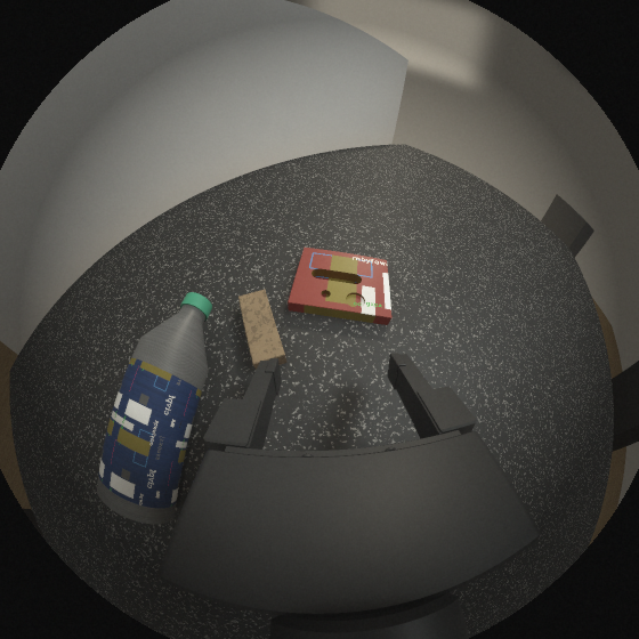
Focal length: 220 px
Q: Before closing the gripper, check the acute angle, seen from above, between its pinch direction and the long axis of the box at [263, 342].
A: approx. 71 deg
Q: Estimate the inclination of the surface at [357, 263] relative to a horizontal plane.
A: approx. 0 deg
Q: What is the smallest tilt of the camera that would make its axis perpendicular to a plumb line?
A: approx. 57 deg
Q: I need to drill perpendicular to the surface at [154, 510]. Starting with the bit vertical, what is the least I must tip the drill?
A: approx. 64 deg
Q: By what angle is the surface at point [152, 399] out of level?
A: approx. 31 deg
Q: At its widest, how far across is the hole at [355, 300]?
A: approx. 0.02 meters
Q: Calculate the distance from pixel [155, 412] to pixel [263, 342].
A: approx. 0.11 meters
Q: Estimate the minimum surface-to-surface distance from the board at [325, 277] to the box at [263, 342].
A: approx. 0.02 meters
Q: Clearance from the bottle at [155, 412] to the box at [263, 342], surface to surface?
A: approx. 0.03 meters
